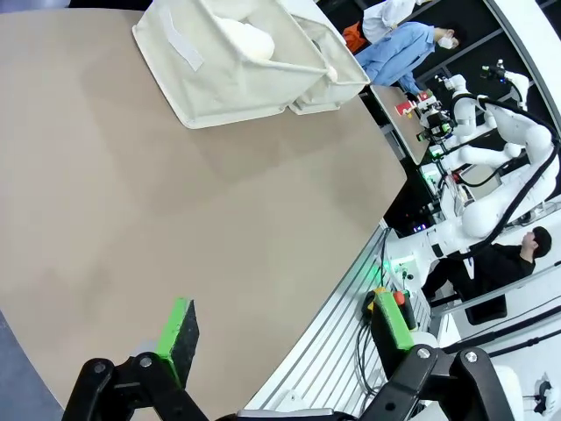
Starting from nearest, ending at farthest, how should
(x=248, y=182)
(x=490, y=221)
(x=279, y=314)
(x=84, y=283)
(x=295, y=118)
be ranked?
(x=84, y=283) → (x=279, y=314) → (x=248, y=182) → (x=295, y=118) → (x=490, y=221)

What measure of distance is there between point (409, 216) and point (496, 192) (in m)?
1.20

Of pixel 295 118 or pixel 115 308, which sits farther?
pixel 295 118

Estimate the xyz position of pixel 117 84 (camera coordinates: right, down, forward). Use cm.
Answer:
(-21.4, -17.2, 35.6)

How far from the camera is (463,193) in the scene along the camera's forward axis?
260.8cm

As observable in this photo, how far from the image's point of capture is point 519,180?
0.75 m

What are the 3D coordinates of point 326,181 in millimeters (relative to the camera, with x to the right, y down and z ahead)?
(93, -67, 634)

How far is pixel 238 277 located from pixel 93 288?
0.581 feet

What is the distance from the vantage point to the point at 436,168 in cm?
192.7

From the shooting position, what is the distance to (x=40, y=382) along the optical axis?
0.18m

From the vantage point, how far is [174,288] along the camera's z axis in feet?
1.03

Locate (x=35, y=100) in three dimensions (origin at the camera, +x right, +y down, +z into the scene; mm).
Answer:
(-272, -128, 262)

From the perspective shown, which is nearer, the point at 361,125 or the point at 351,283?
the point at 351,283

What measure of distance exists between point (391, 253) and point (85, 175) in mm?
952

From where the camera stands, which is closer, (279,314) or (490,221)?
(279,314)

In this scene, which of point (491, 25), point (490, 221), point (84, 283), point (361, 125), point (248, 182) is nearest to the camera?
point (84, 283)

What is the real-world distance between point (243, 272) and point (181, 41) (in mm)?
318

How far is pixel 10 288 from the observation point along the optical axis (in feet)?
0.63

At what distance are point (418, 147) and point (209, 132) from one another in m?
1.93

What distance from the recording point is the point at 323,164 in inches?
25.93

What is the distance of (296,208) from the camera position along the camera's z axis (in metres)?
0.53

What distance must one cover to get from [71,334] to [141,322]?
0.07 metres

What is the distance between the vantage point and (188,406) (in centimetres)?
7.6
